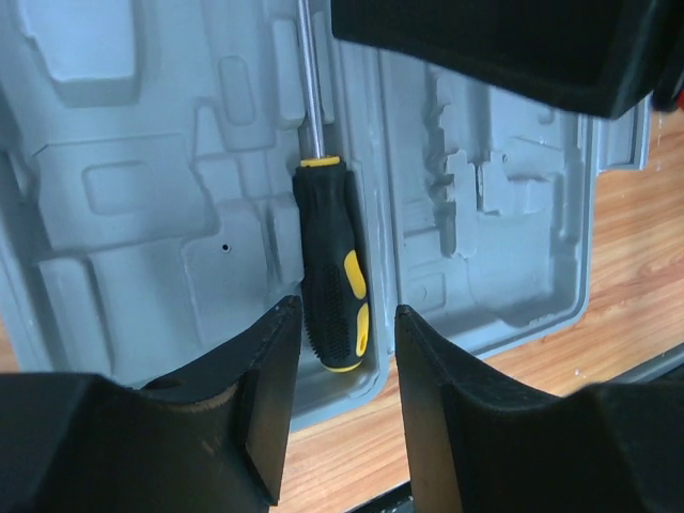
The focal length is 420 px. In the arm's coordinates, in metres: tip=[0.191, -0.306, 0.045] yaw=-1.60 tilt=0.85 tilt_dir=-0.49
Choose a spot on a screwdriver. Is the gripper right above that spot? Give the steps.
Screwdriver: at (333, 285)
Spot straight below the gripper: (340, 308)
Gap right in the picture ≈ -0.002 m
Gap up in the picture ≈ 0.009 m
Picture right, in the arm's axes = (cos(yaw), sin(yaw)) = (cos(-1.60), sin(-1.60)) = (-0.029, -1.000)
Picture up, in the arm's axes = (-sin(yaw), cos(yaw)) = (1.000, -0.029)
Move = gap right · picture right + gap up · picture up = -0.002 · (-0.029, -1.000) + 0.009 · (1.000, -0.029) = (0.009, 0.002) m
New position = tip + move = (0.191, -0.306) + (0.009, 0.002) = (0.200, -0.304) m
Distance to move = √(0.009² + 0.002²) = 0.009 m
Lined up (within 0.02 m)? 0.009 < 0.02, so yes
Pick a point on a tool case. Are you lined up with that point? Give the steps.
Tool case: at (153, 112)
Spot straight below the gripper: (340, 308)
Gap right in the picture ≈ -0.060 m
Gap up in the picture ≈ 0.067 m
Picture right, in the arm's axes = (cos(yaw), sin(yaw)) = (cos(-1.60), sin(-1.60)) = (-0.029, -1.000)
Picture up, in the arm's axes = (-sin(yaw), cos(yaw)) = (1.000, -0.029)
Move = gap right · picture right + gap up · picture up = -0.060 · (-0.029, -1.000) + 0.067 · (1.000, -0.029) = (0.069, 0.058) m
New position = tip + move = (0.191, -0.306) + (0.069, 0.058) = (0.260, -0.248) m
Distance to move = √(0.069² + 0.058²) = 0.090 m
Lined up (within 0.02 m)? 0.090 ≥ 0.02, so no
